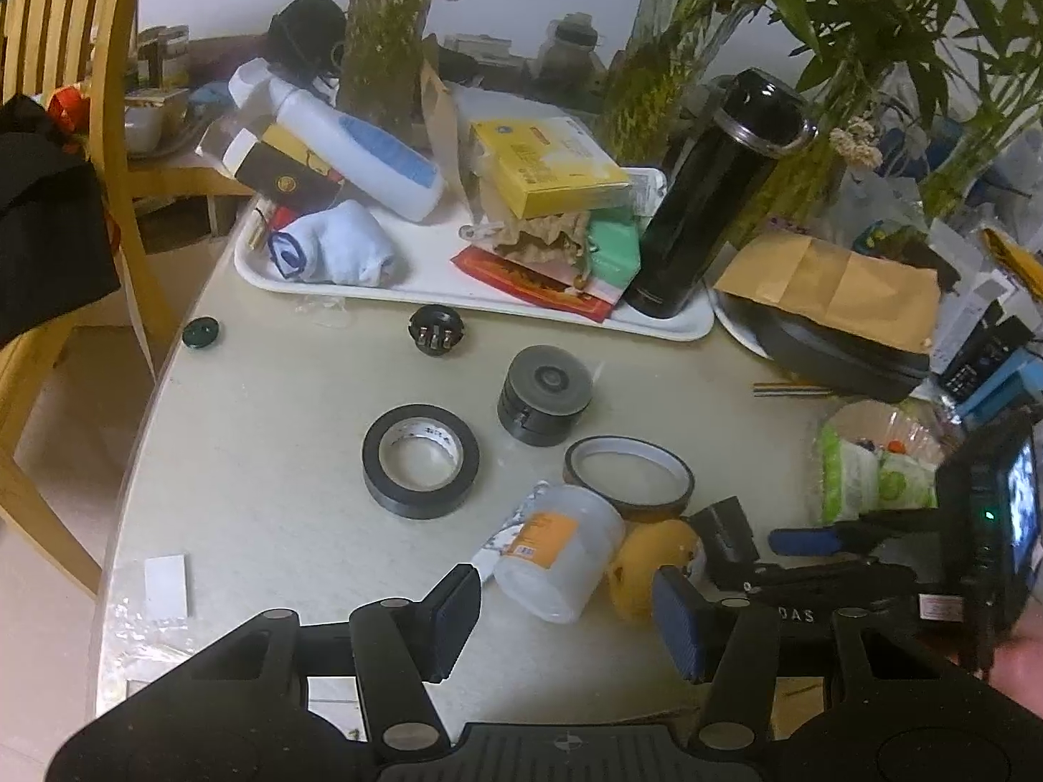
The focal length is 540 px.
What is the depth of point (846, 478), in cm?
39.7
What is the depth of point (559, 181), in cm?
36.2
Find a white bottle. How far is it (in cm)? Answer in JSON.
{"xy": [366, 155], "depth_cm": 36.7}
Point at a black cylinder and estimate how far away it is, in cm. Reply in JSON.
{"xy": [760, 122], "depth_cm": 30.2}
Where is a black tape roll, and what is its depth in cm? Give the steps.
Position in the image: (418, 420)
Opposite edges: (362, 461), (478, 461)
Size in pixels = 478 − 362 = 116 px
True size ≈ 7.1 cm
Distance = focal length × true size ÷ size in pixels = 540 × 7.1 ÷ 116 = 33.1 cm
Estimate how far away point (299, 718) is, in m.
0.061
